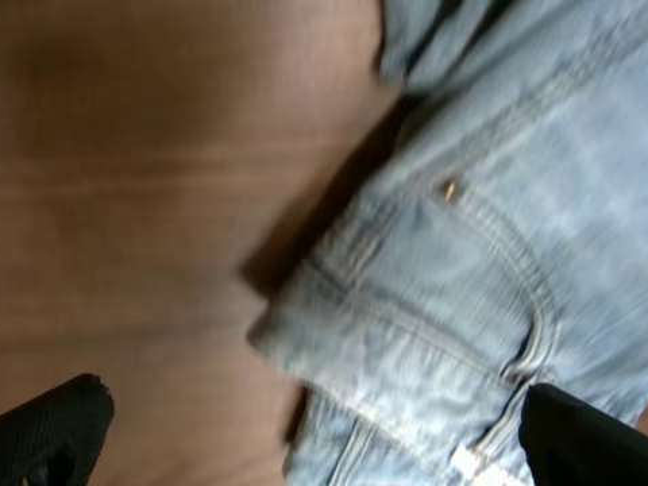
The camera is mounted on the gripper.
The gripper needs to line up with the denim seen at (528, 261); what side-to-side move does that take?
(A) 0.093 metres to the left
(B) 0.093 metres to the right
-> B
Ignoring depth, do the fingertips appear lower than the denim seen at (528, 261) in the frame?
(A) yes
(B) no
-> A
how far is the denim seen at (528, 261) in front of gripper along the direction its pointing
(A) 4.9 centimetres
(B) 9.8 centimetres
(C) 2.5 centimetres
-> B
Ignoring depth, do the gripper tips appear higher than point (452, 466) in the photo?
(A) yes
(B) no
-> A
